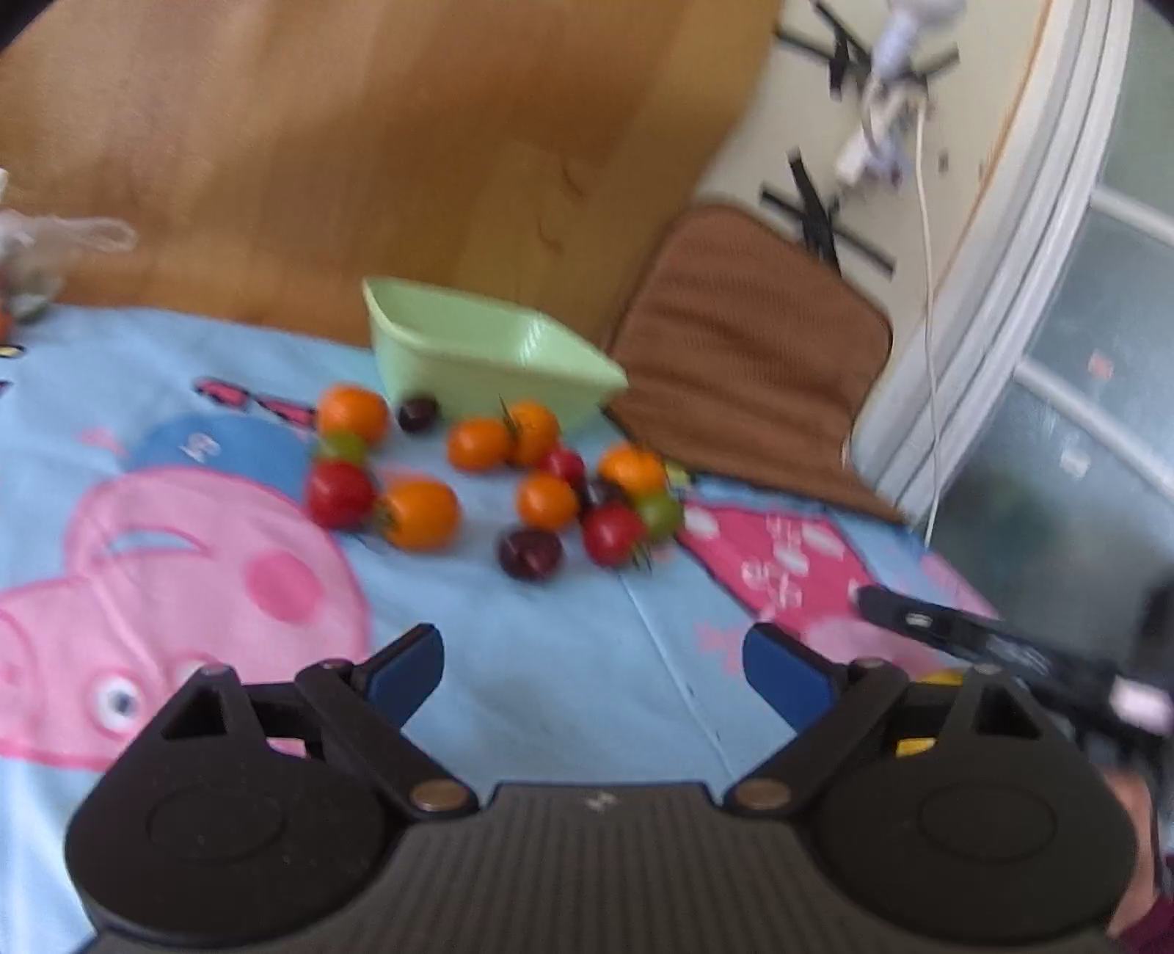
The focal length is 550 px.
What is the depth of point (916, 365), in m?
0.64
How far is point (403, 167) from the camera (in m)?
0.34
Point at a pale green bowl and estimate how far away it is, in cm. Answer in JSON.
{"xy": [503, 362], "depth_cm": 29.5}
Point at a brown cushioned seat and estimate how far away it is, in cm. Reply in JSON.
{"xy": [752, 356], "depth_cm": 54.3}
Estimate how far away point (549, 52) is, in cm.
30.7
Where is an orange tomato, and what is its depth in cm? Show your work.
Pixel: (548, 501)
Edges: (517, 494), (578, 509)
Size in the image = √((578 − 517)² + (509 − 494)²) = 63 px
Physical size ≈ 2.9 cm
Distance from the camera = focal length × physical size ÷ size in the image = 550 × 2.9 ÷ 63 = 25.3 cm
